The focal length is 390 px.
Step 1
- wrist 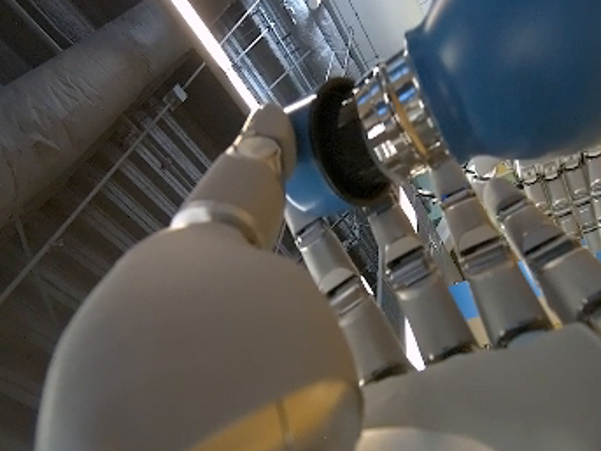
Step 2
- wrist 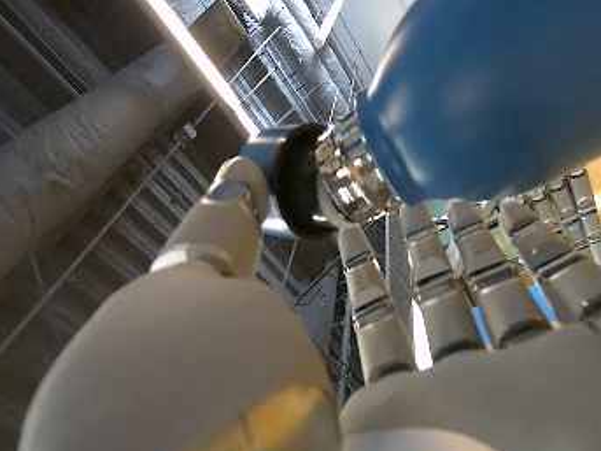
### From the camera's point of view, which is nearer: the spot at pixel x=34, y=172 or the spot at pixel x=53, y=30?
The spot at pixel x=34, y=172.

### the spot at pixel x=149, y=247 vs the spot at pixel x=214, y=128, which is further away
The spot at pixel x=214, y=128.

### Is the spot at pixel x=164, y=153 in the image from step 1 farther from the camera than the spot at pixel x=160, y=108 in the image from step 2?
Yes.

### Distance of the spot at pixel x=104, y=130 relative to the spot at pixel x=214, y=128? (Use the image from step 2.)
2.21 m.

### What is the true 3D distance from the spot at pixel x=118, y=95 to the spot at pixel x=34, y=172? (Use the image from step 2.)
0.84 m.

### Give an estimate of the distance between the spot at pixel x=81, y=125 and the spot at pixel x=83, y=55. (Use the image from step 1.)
0.45 m.

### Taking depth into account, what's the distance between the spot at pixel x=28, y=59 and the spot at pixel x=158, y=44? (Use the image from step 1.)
0.91 m.

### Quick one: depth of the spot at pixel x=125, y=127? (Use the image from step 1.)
3.50 m.

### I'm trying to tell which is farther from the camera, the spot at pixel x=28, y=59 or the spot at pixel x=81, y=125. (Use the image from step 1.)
The spot at pixel x=28, y=59.

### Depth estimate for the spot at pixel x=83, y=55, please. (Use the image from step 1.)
2.43 m.

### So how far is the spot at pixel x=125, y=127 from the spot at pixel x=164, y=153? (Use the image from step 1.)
0.51 m.

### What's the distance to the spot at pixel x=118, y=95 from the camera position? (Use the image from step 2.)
2.63 m.

